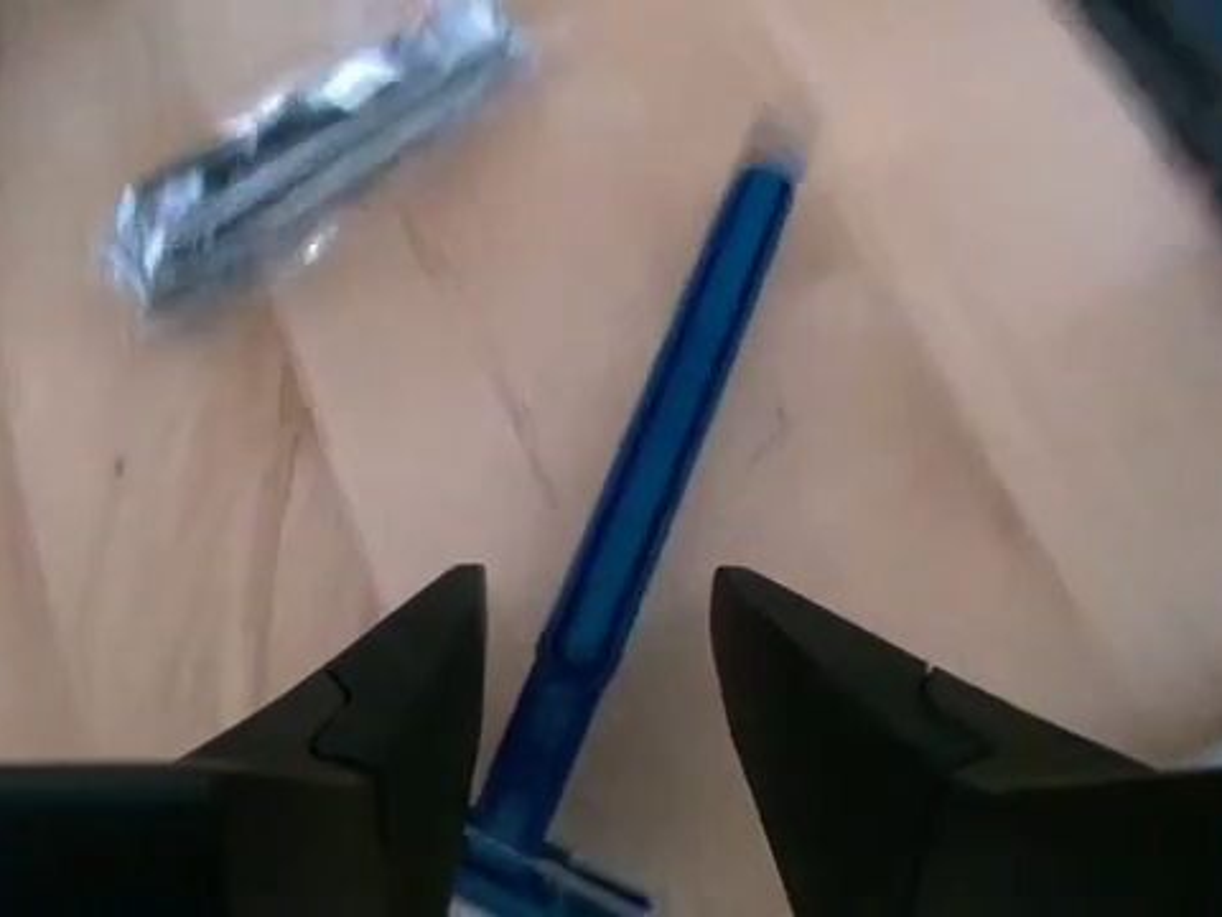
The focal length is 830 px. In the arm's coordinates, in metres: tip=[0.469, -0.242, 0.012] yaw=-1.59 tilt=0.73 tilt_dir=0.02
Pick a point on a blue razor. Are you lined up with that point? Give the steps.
Blue razor: pixel (655, 485)
Where the gripper would land if lowered vertically: (604, 611)
Gap right in the picture ≈ 0.008 m
Gap up in the picture ≈ 0.017 m
Picture right, in the arm's axes = (cos(yaw), sin(yaw)) = (cos(-1.59), sin(-1.59)) = (-0.019, -1.000)
Picture up, in the arm's axes = (-sin(yaw), cos(yaw)) = (1.000, -0.019)
Move = gap right × picture right + gap up × picture up = 0.008 × (-0.019, -1.000) + 0.017 × (1.000, -0.019) = (0.017, -0.008) m
Goal = tip + move = (0.469, -0.242) + (0.017, -0.008) = (0.486, -0.250) m
Length of the move = √(0.017² + (-0.008)²) = 0.019 m
Lined up (within 0.02 m)? 0.019 < 0.02, so yes
